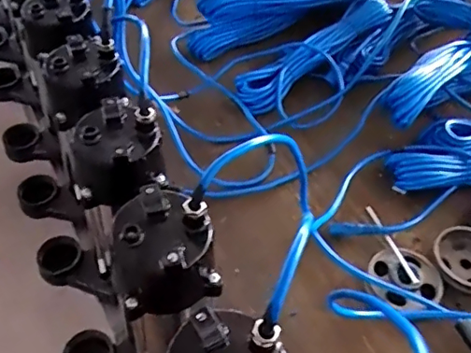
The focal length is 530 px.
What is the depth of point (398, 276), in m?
0.641
